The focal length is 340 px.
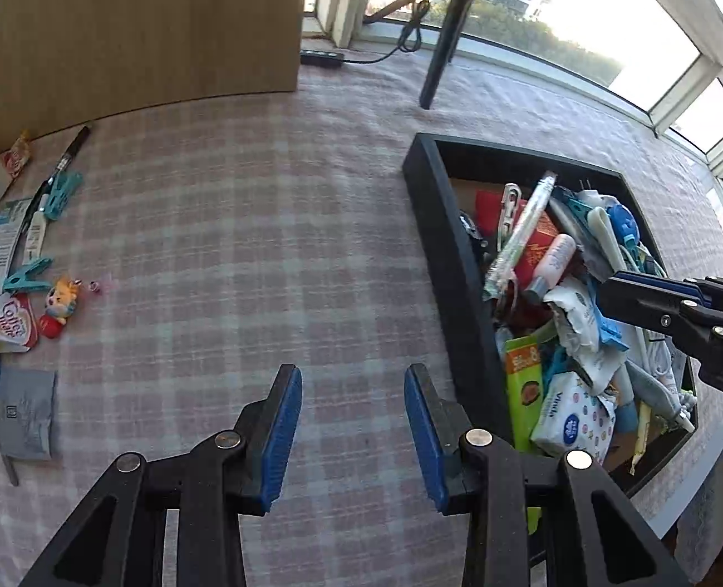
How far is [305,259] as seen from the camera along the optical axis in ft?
0.811

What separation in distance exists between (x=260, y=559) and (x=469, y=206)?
0.322m

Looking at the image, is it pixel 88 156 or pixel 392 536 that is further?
pixel 88 156

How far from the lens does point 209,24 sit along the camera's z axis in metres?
0.213

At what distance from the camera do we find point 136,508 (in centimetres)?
5.1

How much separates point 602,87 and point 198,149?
76.4cm

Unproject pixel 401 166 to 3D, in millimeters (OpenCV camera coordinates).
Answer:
(37, -116, 297)

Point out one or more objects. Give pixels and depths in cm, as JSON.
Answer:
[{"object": "black tray", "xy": [443, 262], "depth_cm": 23.7}, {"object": "tabletop", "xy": [226, 252], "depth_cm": 23.5}]

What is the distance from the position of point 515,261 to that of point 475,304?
0.047m

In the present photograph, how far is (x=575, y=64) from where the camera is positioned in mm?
443

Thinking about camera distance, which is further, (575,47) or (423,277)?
(575,47)

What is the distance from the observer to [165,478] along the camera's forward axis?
66 mm

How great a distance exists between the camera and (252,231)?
0.805 feet

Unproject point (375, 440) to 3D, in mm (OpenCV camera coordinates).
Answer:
(9, 97, 211)

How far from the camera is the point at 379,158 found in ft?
0.975

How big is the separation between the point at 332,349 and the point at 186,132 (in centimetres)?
23.6

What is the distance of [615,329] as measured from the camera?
7.88 inches
